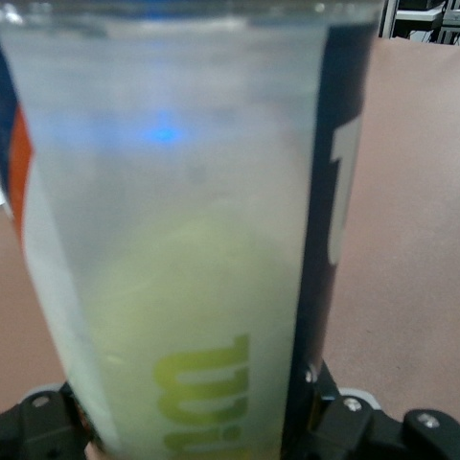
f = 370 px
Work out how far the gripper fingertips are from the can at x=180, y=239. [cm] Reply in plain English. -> The can at x=180, y=239 is 11.4 cm away.
